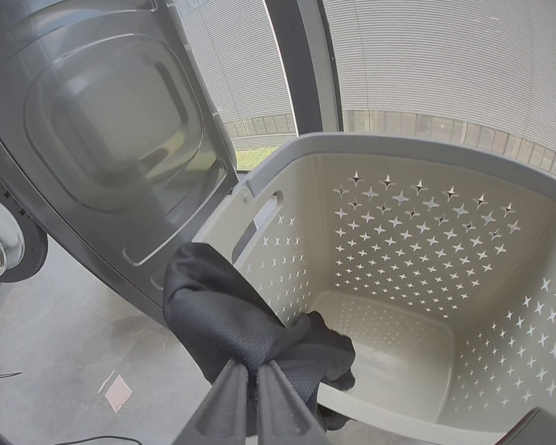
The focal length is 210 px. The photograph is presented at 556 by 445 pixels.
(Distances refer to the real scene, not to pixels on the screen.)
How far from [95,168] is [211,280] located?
0.878 feet

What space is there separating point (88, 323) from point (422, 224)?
1.003 metres

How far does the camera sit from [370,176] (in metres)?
0.264

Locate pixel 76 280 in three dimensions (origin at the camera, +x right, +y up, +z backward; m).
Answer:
(-0.999, -0.267, -0.709)

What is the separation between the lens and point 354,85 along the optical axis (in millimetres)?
484

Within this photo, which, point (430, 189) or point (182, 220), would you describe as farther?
point (182, 220)

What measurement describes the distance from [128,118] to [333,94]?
478 mm

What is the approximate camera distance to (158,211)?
0.339 m

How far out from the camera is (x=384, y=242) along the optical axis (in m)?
0.314

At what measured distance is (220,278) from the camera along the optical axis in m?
0.134

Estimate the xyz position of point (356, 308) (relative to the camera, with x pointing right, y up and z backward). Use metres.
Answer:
(0.176, -0.183, -0.420)

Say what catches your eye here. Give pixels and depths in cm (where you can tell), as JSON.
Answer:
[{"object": "black garment", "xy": [218, 312]}, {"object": "laundry basket", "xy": [422, 150], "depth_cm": 21.1}]

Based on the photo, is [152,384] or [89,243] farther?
[152,384]

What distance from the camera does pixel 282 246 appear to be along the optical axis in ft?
0.946

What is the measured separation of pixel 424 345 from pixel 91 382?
0.890 meters

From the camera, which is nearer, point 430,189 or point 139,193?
point 430,189

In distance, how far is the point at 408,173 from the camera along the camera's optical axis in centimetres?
23.7

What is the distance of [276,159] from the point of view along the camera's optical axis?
24.0 centimetres
